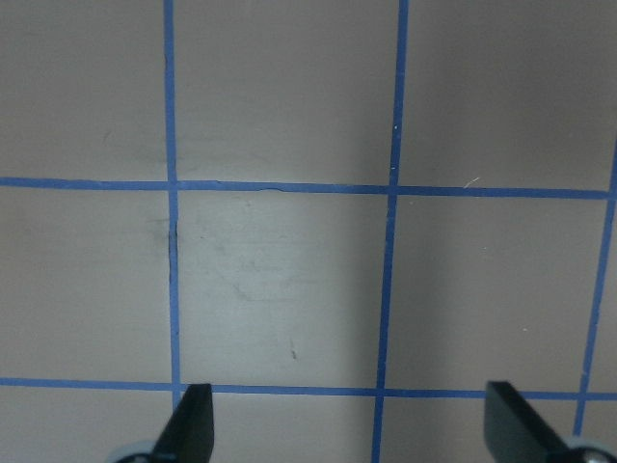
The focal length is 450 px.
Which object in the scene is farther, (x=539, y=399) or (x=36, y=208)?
(x=539, y=399)

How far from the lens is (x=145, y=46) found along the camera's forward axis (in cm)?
46.2

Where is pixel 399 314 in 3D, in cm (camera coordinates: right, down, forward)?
(9.9, 9.6, 51.0)

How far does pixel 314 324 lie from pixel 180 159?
23.7 centimetres

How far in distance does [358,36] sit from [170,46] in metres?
0.20

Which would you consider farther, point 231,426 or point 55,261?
point 231,426

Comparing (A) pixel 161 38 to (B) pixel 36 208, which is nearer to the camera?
(A) pixel 161 38

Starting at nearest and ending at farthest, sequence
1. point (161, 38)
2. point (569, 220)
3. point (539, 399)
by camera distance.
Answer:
1. point (161, 38)
2. point (569, 220)
3. point (539, 399)

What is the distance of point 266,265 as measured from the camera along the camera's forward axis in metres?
0.50

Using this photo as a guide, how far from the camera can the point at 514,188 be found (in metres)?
0.49

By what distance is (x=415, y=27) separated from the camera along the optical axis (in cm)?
45.9

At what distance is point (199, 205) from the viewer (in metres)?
0.49

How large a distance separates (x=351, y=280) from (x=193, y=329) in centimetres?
19.1

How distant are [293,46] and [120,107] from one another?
19.4 cm

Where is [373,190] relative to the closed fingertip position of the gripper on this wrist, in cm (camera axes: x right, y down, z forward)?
(5.5, -10.2, 32.6)

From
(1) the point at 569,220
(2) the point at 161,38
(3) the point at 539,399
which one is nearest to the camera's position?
(2) the point at 161,38

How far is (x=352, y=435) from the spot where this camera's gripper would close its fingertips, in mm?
421

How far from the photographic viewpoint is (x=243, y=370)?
1.715 ft

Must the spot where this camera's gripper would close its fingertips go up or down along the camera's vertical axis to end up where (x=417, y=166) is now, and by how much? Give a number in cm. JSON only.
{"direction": "up", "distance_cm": 12.8}

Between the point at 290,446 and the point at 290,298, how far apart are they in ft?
0.61

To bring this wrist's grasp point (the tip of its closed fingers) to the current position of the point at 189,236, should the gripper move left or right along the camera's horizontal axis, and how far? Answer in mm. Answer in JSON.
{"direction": "left", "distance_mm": 149}

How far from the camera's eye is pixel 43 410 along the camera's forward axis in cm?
53.2

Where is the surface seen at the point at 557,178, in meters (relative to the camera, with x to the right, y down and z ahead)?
(0.266, -0.056, 0.484)

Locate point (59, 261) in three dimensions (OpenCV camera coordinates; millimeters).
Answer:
(-285, 35, 501)

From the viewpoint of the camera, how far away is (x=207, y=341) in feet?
1.70

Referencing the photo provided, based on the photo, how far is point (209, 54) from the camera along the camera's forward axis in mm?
464

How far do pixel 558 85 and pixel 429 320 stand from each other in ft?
0.94
